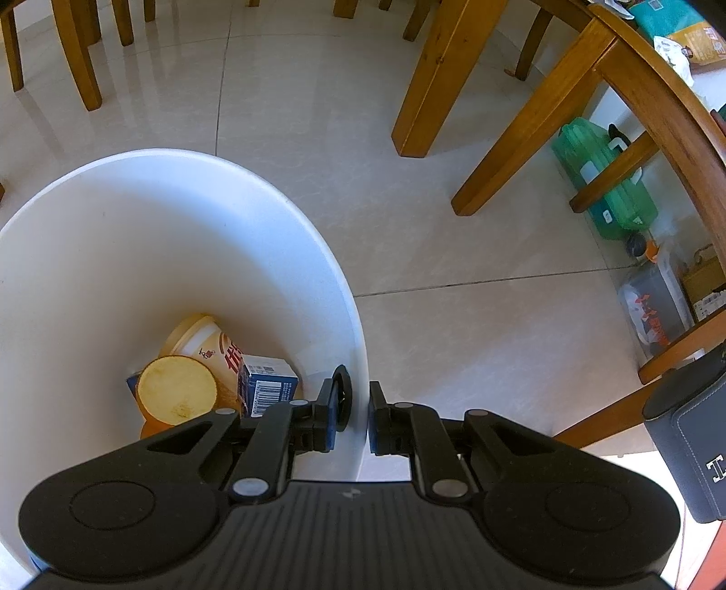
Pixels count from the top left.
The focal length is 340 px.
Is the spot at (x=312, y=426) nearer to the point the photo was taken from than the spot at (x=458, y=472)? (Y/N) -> N
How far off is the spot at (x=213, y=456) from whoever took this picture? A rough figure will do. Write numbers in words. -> seven centimetres
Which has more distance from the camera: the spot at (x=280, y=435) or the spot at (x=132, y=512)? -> the spot at (x=280, y=435)
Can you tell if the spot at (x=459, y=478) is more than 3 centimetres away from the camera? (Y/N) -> Y
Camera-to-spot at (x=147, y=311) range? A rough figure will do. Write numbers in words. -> twenty-one centimetres
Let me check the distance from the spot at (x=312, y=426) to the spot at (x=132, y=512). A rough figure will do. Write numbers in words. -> six centimetres
